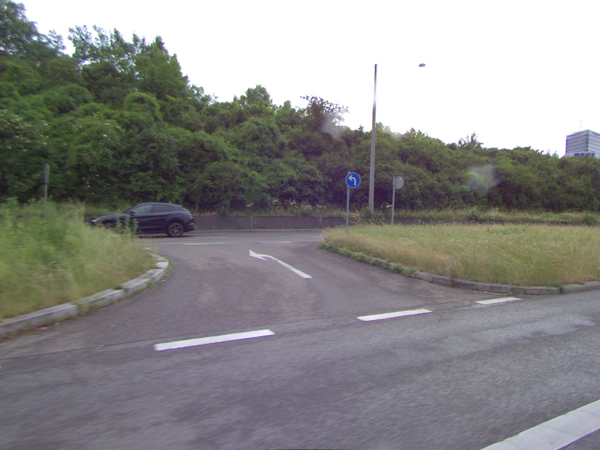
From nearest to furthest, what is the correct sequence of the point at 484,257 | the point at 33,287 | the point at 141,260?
1. the point at 33,287
2. the point at 141,260
3. the point at 484,257

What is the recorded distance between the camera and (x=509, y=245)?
10.1m

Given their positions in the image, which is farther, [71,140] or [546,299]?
[71,140]

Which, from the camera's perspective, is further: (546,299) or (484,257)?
(484,257)

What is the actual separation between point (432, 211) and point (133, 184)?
72.6 ft

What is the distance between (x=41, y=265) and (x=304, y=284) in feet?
15.6

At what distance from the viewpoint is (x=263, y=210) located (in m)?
24.6

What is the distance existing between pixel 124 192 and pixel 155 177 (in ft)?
6.26

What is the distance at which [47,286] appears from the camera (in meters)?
5.85

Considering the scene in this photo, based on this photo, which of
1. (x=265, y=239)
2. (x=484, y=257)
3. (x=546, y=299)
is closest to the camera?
(x=546, y=299)

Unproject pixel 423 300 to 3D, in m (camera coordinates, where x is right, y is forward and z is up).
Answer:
(2.43, 7.19, -1.42)

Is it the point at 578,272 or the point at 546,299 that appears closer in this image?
the point at 546,299

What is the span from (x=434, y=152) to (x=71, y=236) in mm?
35126

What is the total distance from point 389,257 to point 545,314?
527 centimetres

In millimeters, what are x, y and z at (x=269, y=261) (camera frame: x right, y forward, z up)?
(-859, 10580, -1019)

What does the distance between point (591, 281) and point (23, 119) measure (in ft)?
83.9

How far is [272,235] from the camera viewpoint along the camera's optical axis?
18.3m

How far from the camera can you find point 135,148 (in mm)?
22008

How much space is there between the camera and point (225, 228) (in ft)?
72.1

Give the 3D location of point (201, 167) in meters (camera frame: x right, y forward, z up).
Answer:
(-6.27, 23.66, 3.52)

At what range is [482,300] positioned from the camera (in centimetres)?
725

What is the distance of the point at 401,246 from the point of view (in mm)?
10848

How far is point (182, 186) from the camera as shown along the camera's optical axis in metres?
22.7
